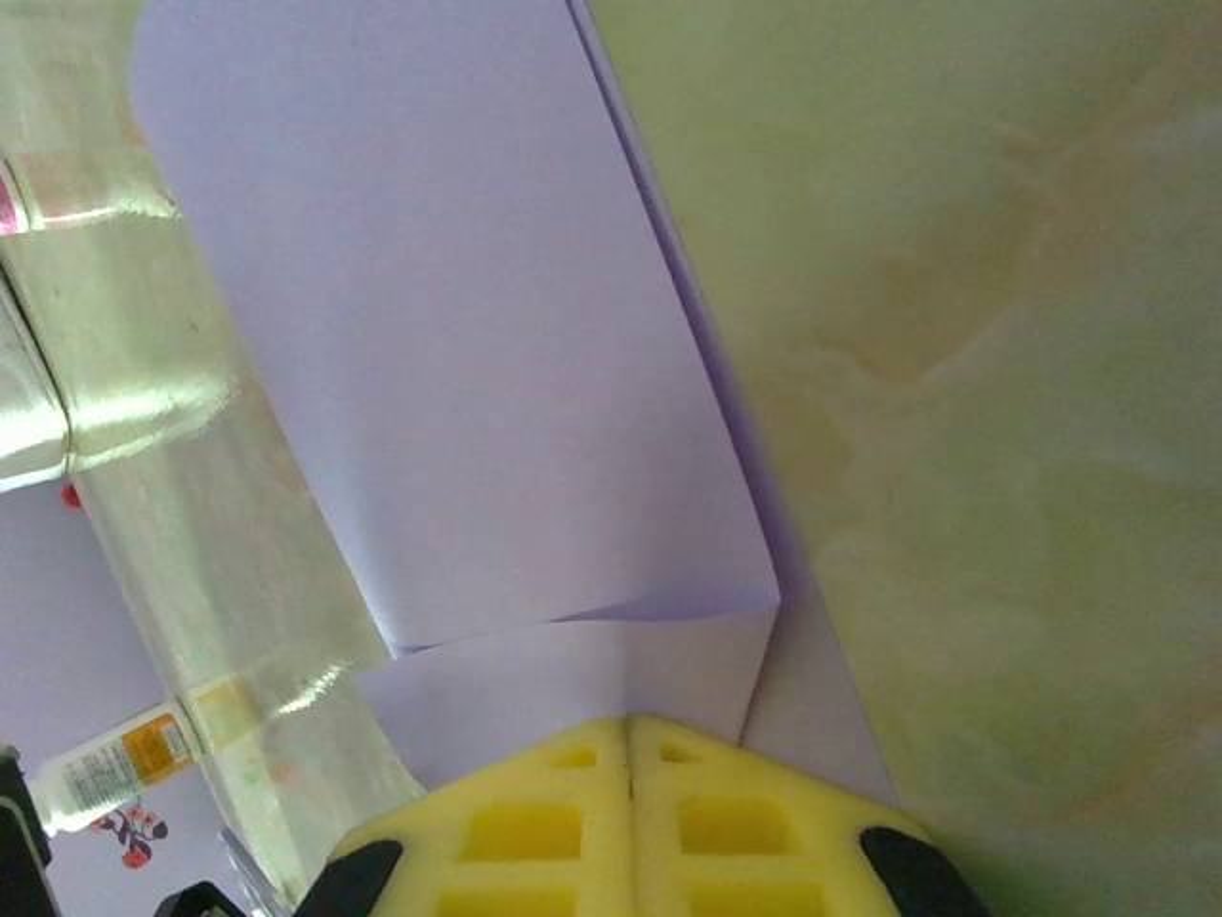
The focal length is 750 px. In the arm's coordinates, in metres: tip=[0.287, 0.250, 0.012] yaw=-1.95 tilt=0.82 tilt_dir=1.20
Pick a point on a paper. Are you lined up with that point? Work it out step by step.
Paper: pixel (461, 705)
Where the gripper would land if it went straight down: (645, 739)
Error right in the picture: about -0.042 m
Error up in the picture: about -0.021 m (measured parallel to the ground, though from here the point appears above the landing spot)
Picture right, in the arm's axes = (cos(yaw), sin(yaw)) = (cos(-1.95), sin(-1.95)) = (-0.370, -0.929)
Picture up, in the arm's axes = (-sin(yaw), cos(yaw)) = (0.929, -0.370)
Move = error right * picture right + error up * picture up = -0.042 * (-0.370, -0.929) + (-0.021) * (0.929, -0.370) = (-0.004, 0.047) m
New position = tip + move = (0.287, 0.250) + (-0.004, 0.047) = (0.283, 0.297) m
Distance to move = sqrt((-0.004)^2 + 0.047^2) = 0.047 m
Lined up (within 0.02 m)? 0.047 >= 0.02, so no
